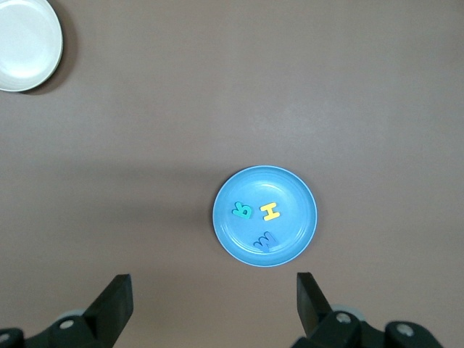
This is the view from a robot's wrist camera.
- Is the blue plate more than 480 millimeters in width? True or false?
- false
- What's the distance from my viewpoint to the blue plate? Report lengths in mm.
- approximately 549 millimeters
